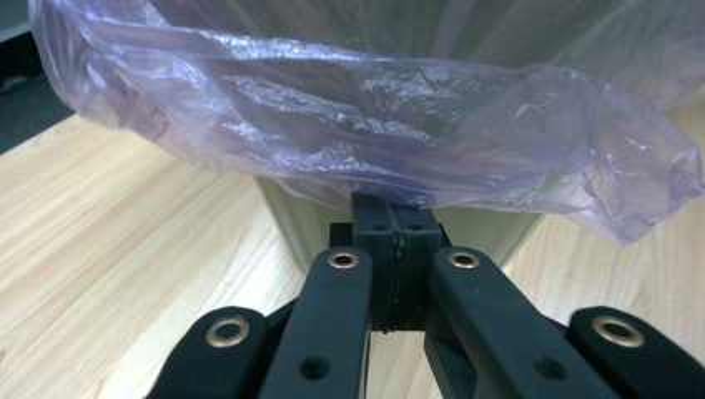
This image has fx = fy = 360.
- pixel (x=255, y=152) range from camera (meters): 0.096
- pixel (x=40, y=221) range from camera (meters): 0.259
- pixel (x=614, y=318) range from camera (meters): 0.061
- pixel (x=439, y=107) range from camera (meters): 0.086
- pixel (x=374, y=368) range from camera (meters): 0.184
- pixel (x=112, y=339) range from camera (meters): 0.200
